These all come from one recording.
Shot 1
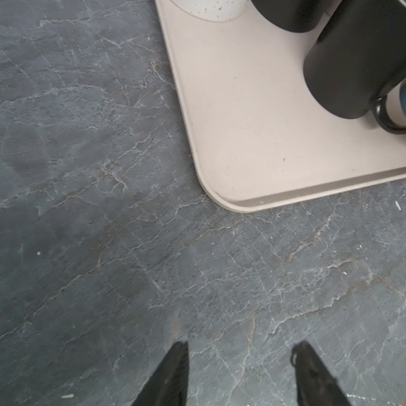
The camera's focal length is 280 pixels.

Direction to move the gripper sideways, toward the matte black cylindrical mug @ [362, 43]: right.
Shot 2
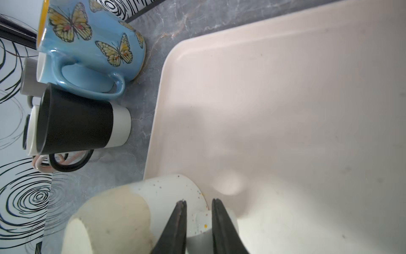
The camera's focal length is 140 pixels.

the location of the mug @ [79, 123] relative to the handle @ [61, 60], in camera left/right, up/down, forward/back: 15 mm right, 73 mm down and 9 mm forward
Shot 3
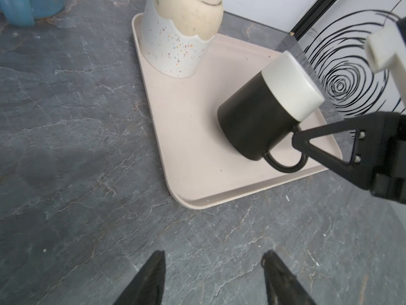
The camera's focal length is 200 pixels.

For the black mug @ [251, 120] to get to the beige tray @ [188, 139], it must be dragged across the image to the left.
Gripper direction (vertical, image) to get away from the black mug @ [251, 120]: down.
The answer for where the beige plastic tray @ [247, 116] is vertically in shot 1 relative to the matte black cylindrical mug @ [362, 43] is down.
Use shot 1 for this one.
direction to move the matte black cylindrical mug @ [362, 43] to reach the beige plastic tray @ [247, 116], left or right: left
